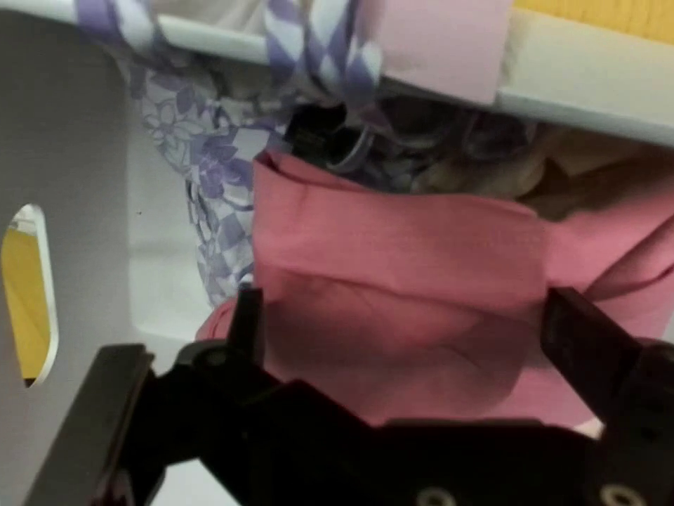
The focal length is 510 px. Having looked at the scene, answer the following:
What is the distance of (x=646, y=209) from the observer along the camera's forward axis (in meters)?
0.158

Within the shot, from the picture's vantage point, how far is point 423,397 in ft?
0.568

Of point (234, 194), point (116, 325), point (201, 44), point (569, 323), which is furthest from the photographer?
point (116, 325)

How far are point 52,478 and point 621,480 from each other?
0.084 meters

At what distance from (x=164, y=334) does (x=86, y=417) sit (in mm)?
303

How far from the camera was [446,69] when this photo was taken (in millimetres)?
106

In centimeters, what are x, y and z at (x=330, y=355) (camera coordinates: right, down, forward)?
(-0.2, 3.3, 16.8)

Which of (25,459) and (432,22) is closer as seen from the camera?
(432,22)

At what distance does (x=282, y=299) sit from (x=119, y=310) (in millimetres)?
227

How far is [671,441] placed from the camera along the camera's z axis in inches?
3.27

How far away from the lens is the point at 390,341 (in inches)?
6.48

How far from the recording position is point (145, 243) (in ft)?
1.087

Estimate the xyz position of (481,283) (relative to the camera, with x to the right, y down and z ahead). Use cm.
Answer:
(4.4, 0.9, 15.8)

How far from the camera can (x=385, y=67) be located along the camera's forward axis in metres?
0.104

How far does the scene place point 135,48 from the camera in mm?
106

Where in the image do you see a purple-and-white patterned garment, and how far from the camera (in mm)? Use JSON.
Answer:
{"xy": [223, 169], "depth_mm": 225}

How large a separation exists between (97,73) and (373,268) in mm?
176

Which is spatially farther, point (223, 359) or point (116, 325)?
point (116, 325)
